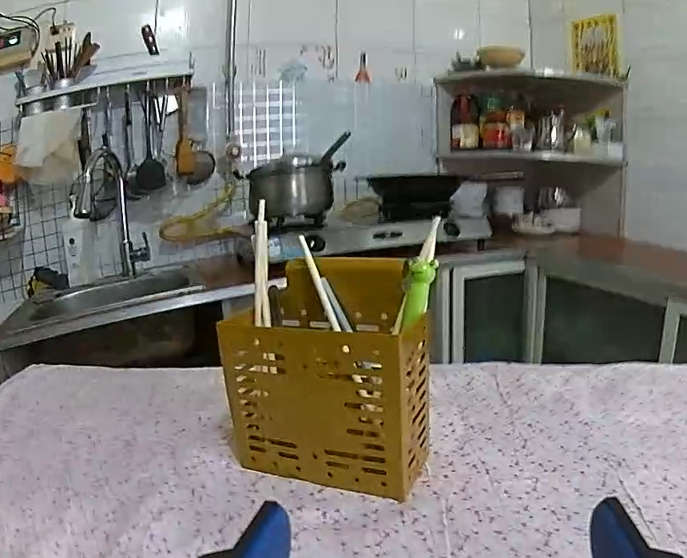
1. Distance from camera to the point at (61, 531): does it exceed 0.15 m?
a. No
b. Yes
b
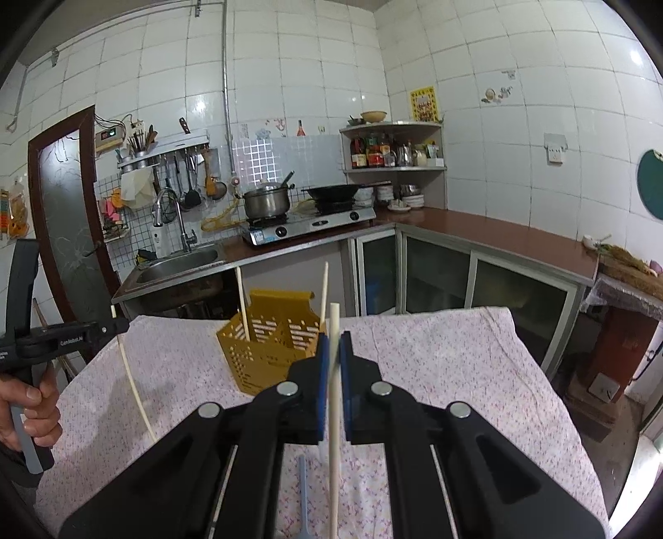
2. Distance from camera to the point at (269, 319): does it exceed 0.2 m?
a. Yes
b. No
a
